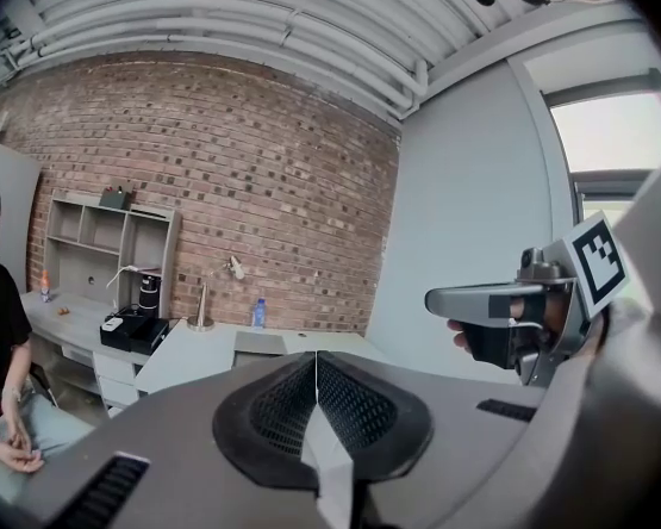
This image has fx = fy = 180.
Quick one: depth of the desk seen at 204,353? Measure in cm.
About 61.1 centimetres.
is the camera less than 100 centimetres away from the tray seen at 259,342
Yep.
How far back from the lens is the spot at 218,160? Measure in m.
It's 0.842 metres away.
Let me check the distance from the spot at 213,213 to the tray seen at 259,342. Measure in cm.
~73.6 centimetres
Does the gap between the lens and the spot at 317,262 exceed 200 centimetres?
Nope.
